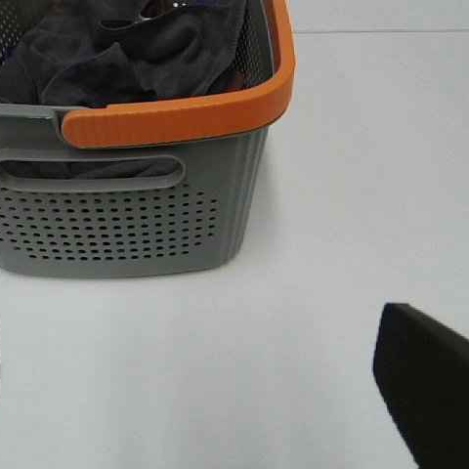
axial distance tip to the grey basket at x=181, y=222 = 23.2 centimetres
